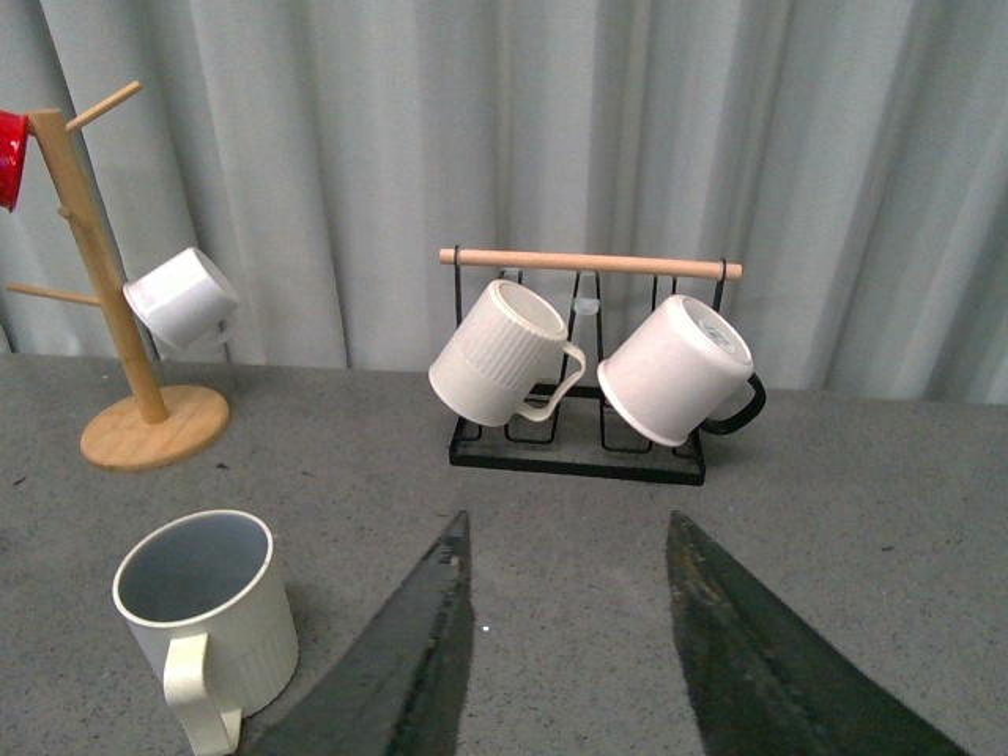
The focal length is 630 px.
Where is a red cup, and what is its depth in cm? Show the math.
Position in the image: (11, 125)
Edges: (14, 115), (14, 208)
Size in the image = 208 - 115 = 93 px
True size ~ 6.5 cm
Distance from the camera = focal length * true size / size in the image = 630 * 6.5 / 93 = 44.0 cm
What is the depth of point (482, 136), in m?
0.58
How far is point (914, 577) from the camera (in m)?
0.45
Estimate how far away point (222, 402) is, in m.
0.63
